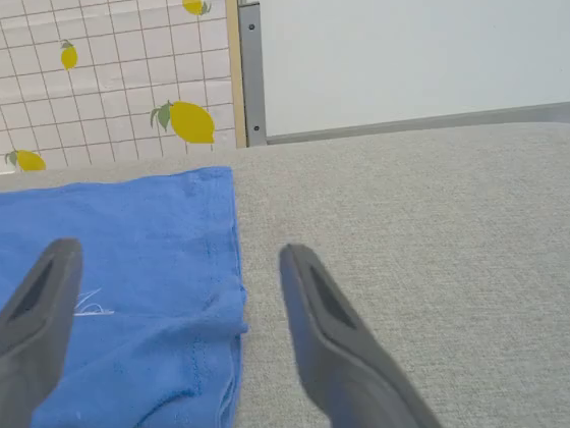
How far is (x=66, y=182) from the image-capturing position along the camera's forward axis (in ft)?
1.341

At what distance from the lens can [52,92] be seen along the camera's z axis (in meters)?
0.863

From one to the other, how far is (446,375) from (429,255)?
0.086m

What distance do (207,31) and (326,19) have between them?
0.946 feet

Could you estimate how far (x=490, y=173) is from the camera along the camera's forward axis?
403 millimetres

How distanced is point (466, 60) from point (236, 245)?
97.4 cm

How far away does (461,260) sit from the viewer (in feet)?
1.022

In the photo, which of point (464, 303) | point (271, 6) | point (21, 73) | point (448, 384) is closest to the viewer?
point (448, 384)

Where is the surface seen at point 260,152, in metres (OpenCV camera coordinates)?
(-0.022, -0.055, 0.459)

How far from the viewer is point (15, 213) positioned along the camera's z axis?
0.353m

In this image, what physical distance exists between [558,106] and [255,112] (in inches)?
25.60

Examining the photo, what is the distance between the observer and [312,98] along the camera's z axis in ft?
3.701

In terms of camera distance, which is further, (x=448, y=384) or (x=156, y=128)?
(x=156, y=128)

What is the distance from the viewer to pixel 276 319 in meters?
0.264

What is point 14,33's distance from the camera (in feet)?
2.620

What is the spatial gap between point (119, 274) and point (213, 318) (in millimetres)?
86

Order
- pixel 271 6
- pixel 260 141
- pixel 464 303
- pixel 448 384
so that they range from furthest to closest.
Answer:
pixel 260 141 > pixel 271 6 > pixel 464 303 > pixel 448 384

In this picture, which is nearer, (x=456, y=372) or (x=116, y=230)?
(x=456, y=372)

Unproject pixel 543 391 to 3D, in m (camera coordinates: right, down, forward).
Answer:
(0.104, 0.074, 0.238)

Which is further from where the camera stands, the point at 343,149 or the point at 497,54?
the point at 497,54

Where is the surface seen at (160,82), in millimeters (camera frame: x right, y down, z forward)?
(-220, -239, 888)

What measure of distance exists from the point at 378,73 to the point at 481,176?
2.537 ft

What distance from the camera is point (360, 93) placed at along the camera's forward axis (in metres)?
1.141
